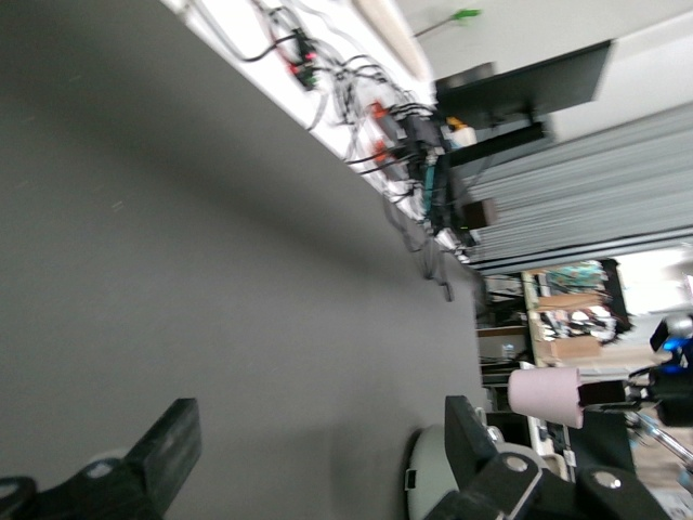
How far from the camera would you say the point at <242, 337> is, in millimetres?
About 465 millimetres from the camera.
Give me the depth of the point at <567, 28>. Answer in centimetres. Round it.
Close to 206 centimetres.
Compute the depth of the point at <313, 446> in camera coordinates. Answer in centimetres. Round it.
About 54 centimetres.
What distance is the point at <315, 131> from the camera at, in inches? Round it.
It's roughly 27 inches from the lens.
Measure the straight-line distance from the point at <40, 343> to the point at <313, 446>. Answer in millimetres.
Roughly 348 millimetres.
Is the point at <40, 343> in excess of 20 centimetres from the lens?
yes
